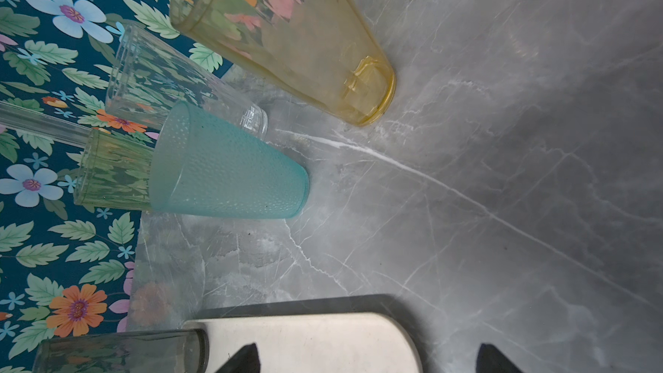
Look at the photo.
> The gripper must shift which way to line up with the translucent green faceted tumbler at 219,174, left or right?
Left.
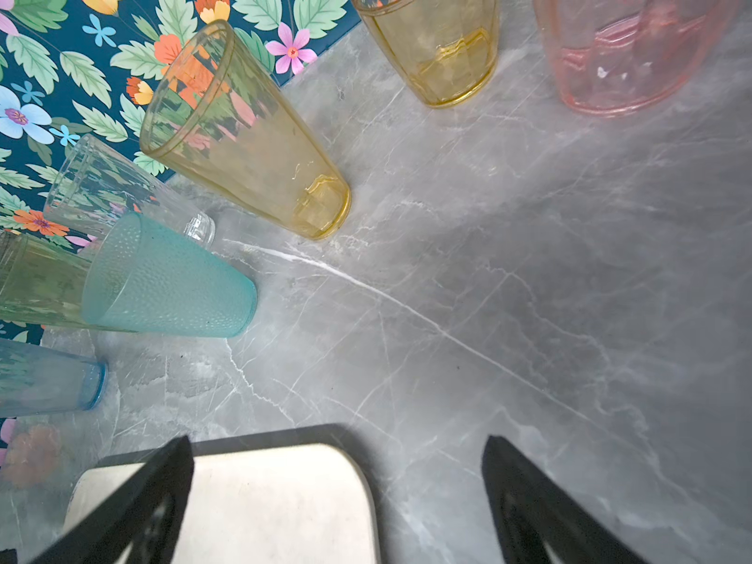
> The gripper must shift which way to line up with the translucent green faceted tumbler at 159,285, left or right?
Left.
